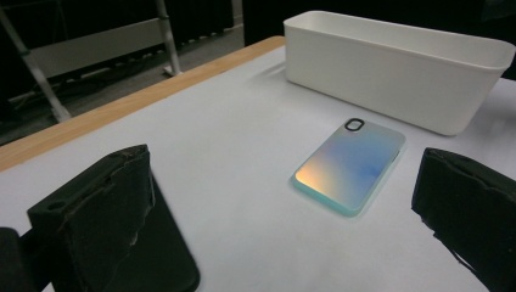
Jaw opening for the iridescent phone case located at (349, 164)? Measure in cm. The breadth of the iridescent phone case located at (349, 164) is about 7.6 centimeters.
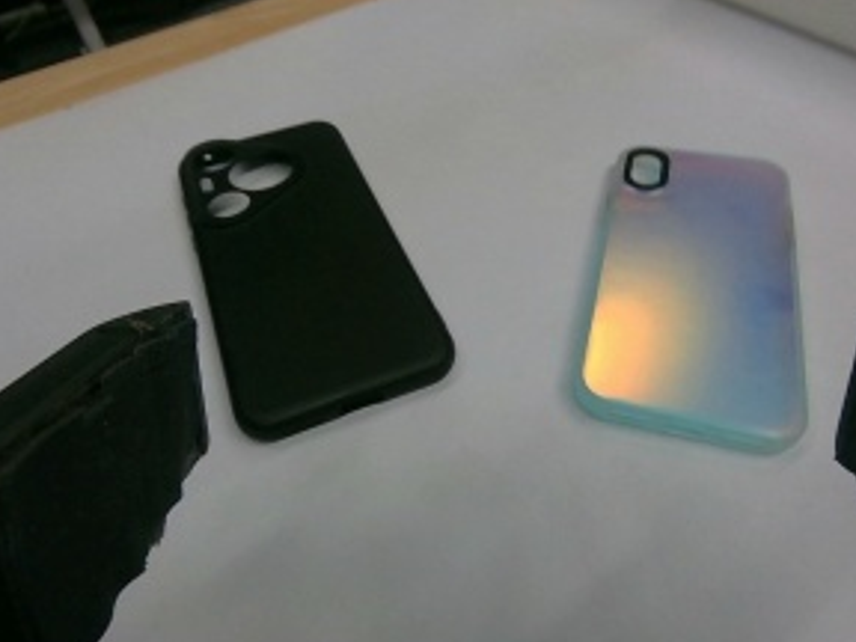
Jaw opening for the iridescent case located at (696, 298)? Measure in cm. The breadth of the iridescent case located at (696, 298) is about 7.8 centimeters.
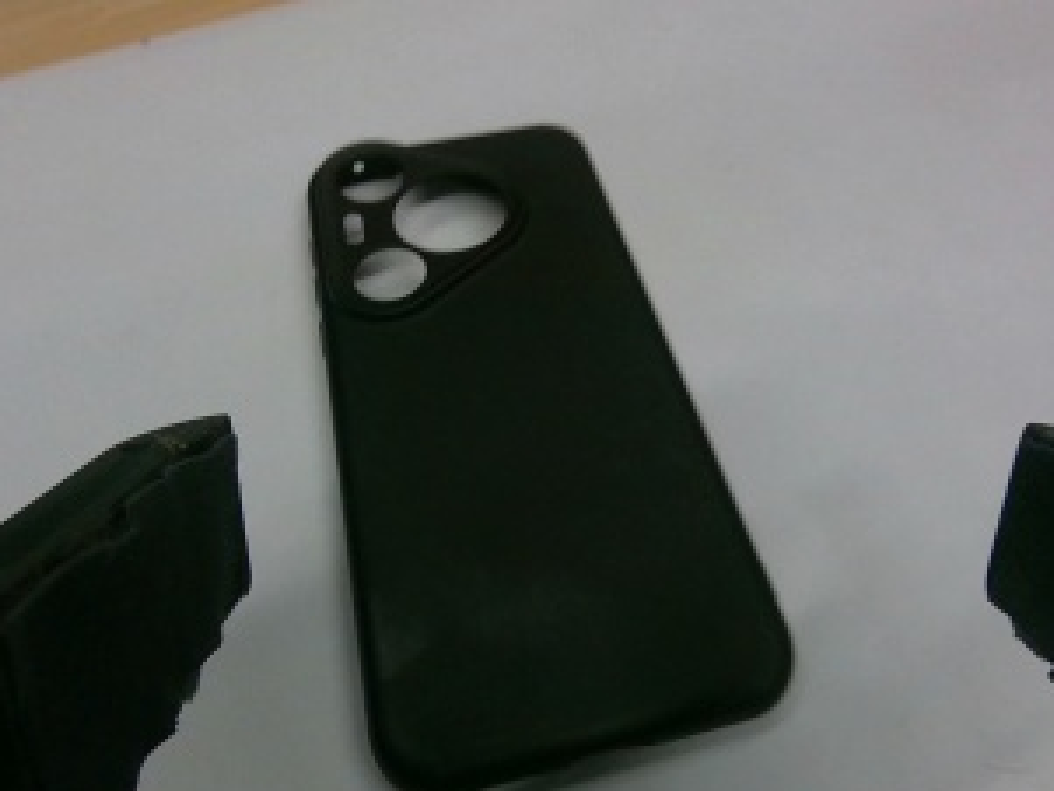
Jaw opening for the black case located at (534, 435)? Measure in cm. The breadth of the black case located at (534, 435) is about 7.5 centimeters.
